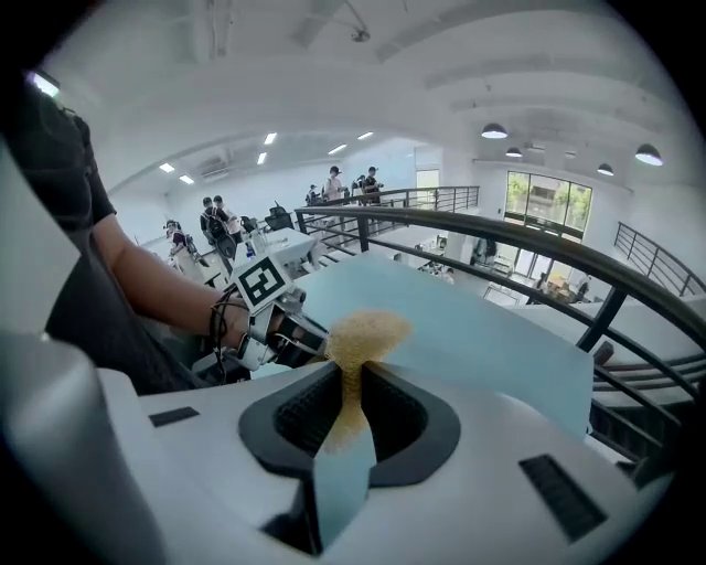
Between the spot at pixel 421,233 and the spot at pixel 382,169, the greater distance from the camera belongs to the spot at pixel 382,169.
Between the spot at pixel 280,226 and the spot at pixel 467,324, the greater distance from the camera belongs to the spot at pixel 280,226.
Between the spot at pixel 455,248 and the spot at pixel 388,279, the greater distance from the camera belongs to the spot at pixel 455,248.
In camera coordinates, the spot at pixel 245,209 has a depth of 15.6 ft.
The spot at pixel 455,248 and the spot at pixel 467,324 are 20.8 ft apart.
